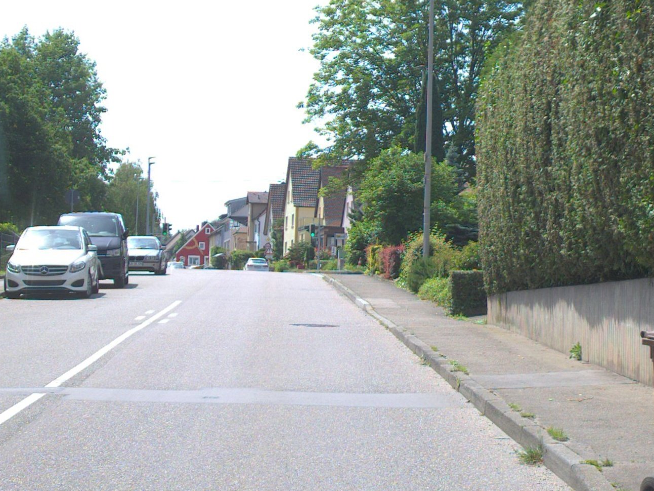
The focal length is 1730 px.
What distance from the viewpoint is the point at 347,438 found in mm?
12619

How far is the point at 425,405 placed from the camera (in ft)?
49.9

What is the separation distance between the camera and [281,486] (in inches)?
400

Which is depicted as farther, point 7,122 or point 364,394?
point 7,122

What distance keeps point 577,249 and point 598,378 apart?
2.60m

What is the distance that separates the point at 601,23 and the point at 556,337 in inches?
250

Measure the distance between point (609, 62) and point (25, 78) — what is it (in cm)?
6082

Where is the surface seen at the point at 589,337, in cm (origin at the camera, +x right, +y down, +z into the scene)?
(284, 99, 1879)

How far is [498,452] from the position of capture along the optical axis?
1190cm

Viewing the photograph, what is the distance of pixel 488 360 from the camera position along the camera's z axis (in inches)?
735

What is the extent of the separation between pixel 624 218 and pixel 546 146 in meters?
3.86

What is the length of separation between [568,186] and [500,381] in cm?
319

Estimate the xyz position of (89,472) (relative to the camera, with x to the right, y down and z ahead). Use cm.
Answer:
(-147, 140, 1074)

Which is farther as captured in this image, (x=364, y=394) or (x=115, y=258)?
(x=115, y=258)

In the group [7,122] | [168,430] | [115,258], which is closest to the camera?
[168,430]

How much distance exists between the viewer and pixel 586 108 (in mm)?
16734

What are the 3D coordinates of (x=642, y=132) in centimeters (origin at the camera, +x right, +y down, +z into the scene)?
(254, -91, 1397)

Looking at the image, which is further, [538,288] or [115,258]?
[115,258]

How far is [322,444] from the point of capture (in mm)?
12318

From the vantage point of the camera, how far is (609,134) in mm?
15198

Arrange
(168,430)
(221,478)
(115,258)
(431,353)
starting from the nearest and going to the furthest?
(221,478) < (168,430) < (431,353) < (115,258)

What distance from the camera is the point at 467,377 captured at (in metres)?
17.1

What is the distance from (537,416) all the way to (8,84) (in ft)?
204
